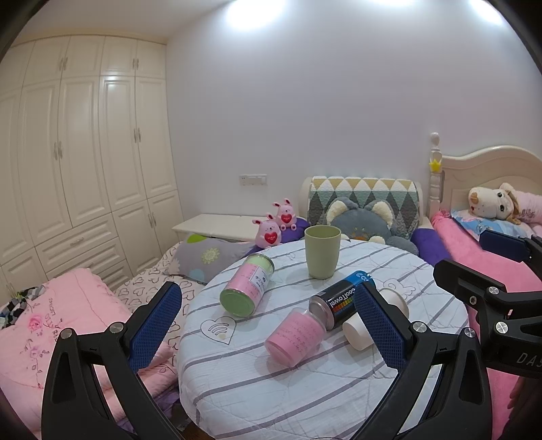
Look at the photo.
Which way in the image would the grey plush cat at (371, 223) need to slide to cover the pink-green can at (241, 295), left or right? left
Would a block dropped immediately to the image-right of the pink-green can at (241, 295) crowd the space between the pink-green can at (241, 295) and the white paper cup at (356, 333)? yes
Moving at the same steady speed straight from the camera, which could the gripper reach last, the white paper cup at (356, 333) or the grey plush cat at (371, 223)? the grey plush cat
If this photo were flipped top-to-bottom, on which side would the grey plush cat at (371, 223) appear, left or right? right
When rendering a z-buffer whose values increase with distance from the camera, which has the smaller value, the grey plush cat at (371, 223) or the white paper cup at (356, 333)? the white paper cup
